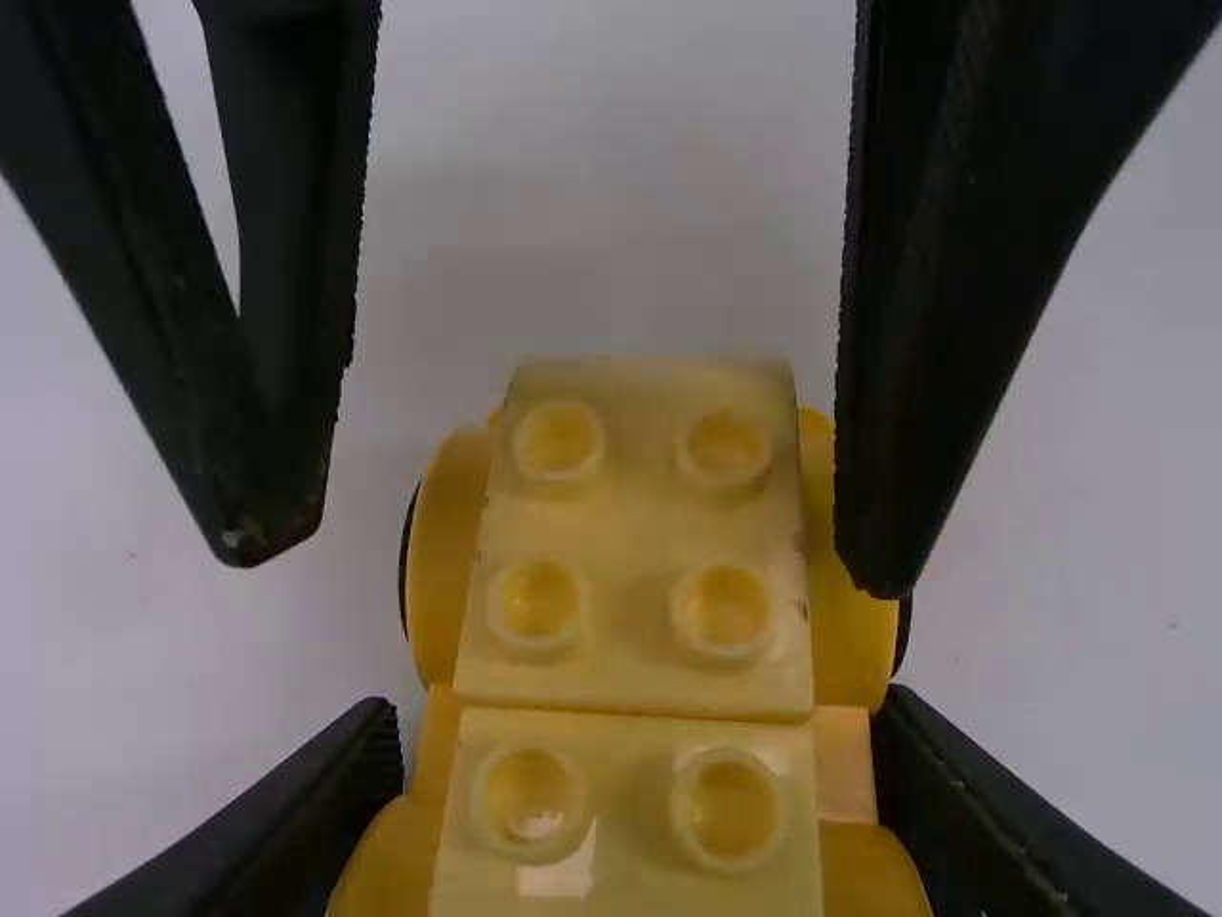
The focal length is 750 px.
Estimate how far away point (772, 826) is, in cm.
6.0
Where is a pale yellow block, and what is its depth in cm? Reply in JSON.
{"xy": [579, 812], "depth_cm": 6.1}
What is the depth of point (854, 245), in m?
0.074
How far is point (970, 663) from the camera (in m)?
0.106
